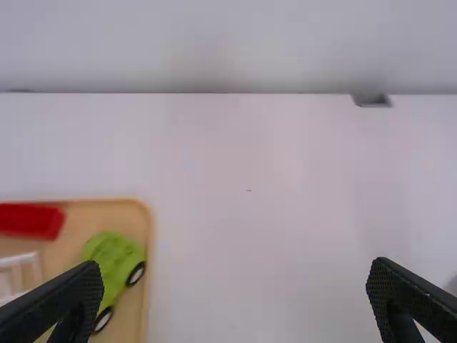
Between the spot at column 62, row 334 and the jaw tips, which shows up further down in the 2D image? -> The spot at column 62, row 334 is further down in the 2D image.
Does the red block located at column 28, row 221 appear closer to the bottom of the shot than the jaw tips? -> No.
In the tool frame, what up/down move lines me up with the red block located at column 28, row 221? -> You'd move 0.102 m down.
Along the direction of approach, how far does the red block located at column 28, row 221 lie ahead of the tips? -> 0.173 m more.
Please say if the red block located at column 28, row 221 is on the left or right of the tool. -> That's left.
